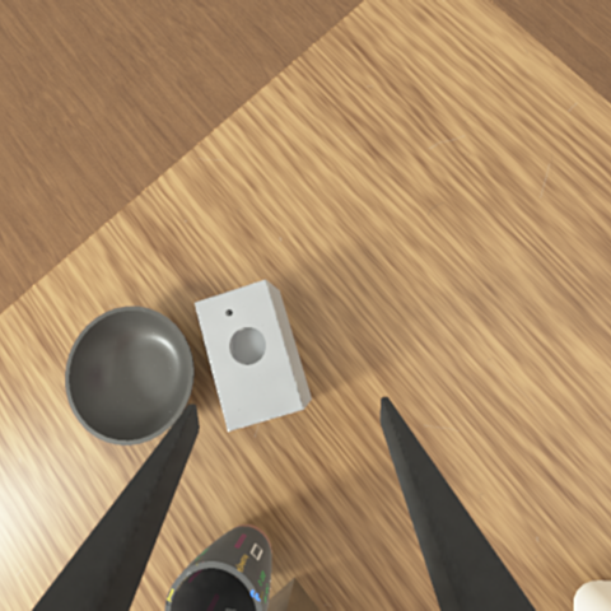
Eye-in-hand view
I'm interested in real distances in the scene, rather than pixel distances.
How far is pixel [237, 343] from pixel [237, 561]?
11.7 cm.

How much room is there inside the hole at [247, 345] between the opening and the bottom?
0.7 cm.

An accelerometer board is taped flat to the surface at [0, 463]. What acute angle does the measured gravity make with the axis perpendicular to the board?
0 deg.

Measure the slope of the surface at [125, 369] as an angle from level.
0 deg.

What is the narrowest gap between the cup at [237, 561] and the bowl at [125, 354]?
7.2 cm.

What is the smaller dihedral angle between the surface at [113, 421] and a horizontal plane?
54 deg.

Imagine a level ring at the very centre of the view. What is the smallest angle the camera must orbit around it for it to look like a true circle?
10 deg.

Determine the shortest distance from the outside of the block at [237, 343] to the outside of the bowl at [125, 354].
1.8 cm.

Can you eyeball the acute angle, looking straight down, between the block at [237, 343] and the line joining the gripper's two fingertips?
75 deg.

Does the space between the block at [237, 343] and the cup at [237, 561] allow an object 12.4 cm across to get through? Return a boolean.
False

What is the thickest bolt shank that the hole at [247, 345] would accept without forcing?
2.3 cm.

